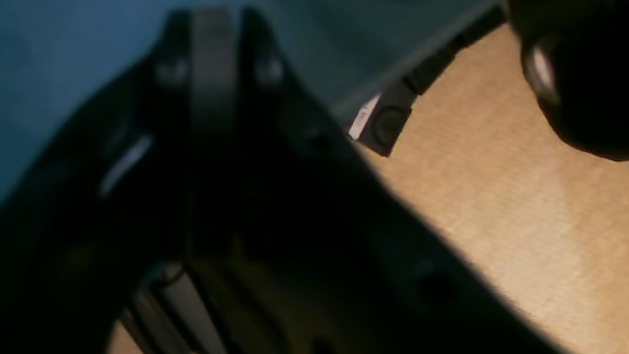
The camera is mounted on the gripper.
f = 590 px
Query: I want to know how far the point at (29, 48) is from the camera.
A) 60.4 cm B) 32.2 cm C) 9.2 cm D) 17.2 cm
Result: D) 17.2 cm
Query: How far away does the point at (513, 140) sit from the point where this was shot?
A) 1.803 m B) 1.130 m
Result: B) 1.130 m
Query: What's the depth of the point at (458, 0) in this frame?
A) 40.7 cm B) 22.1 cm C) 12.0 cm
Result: B) 22.1 cm
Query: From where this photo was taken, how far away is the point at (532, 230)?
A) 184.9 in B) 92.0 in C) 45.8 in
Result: C) 45.8 in
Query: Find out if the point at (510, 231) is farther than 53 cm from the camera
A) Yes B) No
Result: A) Yes
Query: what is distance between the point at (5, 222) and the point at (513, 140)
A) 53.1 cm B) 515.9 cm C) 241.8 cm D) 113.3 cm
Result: D) 113.3 cm
